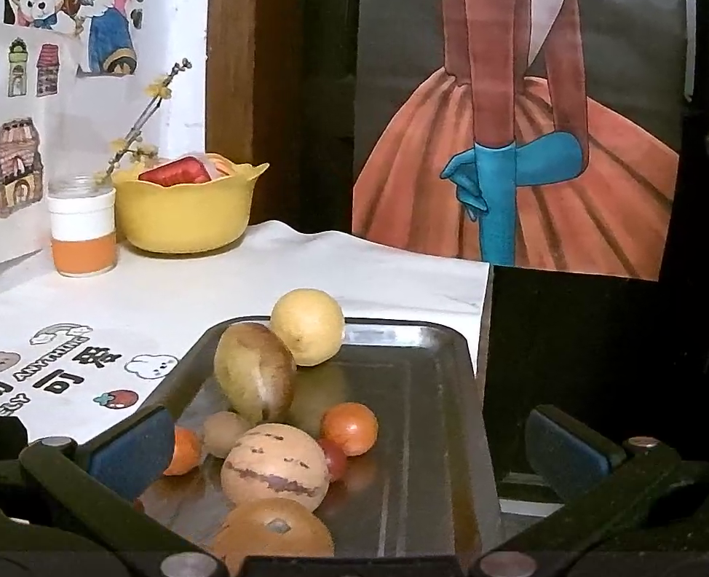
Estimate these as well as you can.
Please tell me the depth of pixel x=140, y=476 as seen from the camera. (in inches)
About 4.3 inches from the camera.
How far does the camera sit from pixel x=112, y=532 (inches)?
It's about 2.4 inches away.
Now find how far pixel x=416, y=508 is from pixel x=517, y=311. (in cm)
Roughly 79.8 centimeters.
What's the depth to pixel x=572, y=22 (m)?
About 0.808 meters from the camera.
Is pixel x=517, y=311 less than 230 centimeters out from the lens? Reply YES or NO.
YES.
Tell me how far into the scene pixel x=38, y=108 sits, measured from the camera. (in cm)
I'd say 52.0 centimeters.
